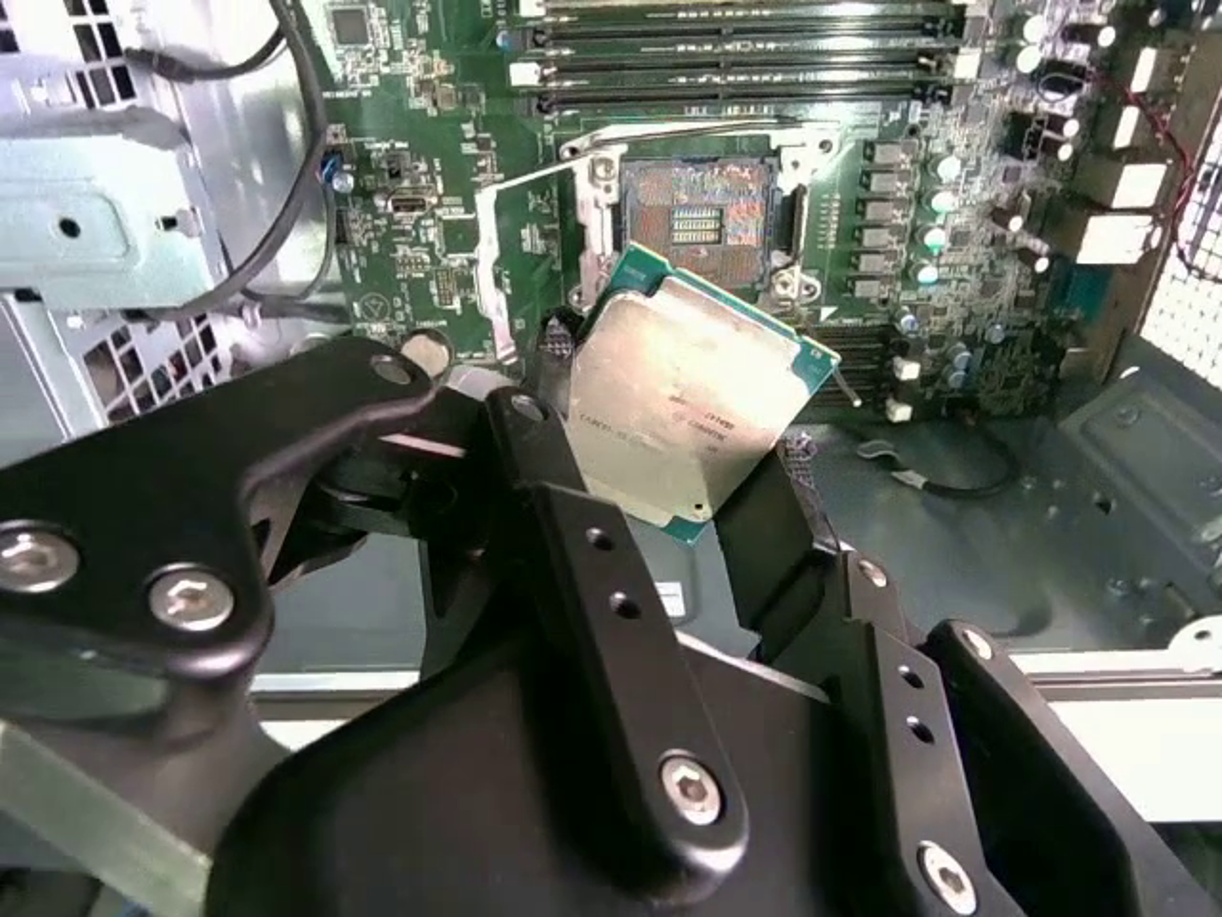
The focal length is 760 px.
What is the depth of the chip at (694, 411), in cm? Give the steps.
True span ≈ 4.4 cm
Opposite edges: (575, 344), (766, 452)
Apparent span = √((766 − 575)² + (452 − 344)²) = 219 px
Depth = focal length × true span / apparent span = 760 × 4.4 / 219 = 15.3 cm
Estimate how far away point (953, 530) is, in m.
0.28
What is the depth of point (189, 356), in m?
0.30
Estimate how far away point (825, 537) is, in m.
0.13
